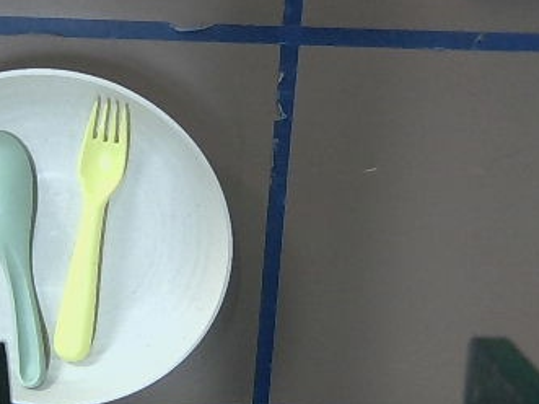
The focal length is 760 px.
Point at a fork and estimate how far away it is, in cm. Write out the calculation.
Pixel: (82, 259)
Edge pixels: (74, 361), (111, 100)
Size in the image = √((111 - 74)² + (361 - 100)²) = 264 px
Actual size ≈ 15.5 cm
Depth = focal length × actual size / size in the image = 760 × 15.5 / 264 = 44.6 cm
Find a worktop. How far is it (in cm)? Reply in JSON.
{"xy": [430, 276], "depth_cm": 44.5}
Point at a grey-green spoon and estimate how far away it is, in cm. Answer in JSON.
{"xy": [5, 196], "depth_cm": 41.2}
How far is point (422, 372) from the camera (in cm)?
46.5
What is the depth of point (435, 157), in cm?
42.3
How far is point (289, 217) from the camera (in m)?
0.435
